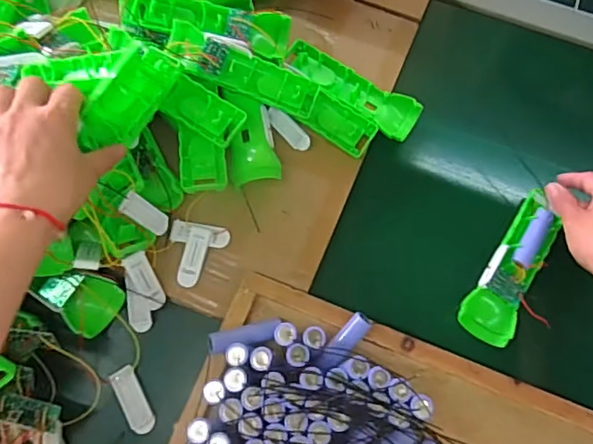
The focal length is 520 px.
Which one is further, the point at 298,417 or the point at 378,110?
the point at 378,110

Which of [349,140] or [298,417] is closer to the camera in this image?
[298,417]

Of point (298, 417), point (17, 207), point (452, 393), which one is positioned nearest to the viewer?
point (17, 207)

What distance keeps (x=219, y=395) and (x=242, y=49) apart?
32.6 centimetres

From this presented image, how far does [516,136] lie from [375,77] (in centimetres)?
60.2

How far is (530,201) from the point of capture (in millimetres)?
532

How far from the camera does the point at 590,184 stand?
47.7 centimetres

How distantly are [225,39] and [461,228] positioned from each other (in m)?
0.32

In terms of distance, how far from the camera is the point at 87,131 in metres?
0.41

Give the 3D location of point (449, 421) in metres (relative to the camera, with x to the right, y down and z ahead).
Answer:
(0.137, 0.175, 0.479)

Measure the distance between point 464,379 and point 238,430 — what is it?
20.4cm

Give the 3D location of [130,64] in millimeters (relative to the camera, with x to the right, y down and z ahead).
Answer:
(-128, -123, 397)

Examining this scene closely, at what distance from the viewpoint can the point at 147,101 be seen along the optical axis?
42.6 cm

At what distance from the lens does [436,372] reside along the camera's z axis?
48.4cm

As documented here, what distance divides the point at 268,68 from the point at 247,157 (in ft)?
0.31

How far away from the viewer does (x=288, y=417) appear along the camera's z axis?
0.42 m

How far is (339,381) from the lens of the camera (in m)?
0.43

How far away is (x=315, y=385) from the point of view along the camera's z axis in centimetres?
42.9

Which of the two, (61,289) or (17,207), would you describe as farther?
(61,289)

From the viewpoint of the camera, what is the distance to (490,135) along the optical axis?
3.552 ft

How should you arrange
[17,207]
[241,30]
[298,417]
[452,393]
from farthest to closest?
[241,30]
[452,393]
[298,417]
[17,207]

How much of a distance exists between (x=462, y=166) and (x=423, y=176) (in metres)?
0.63

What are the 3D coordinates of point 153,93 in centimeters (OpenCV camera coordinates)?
(-11.7, -10.7, 42.5)
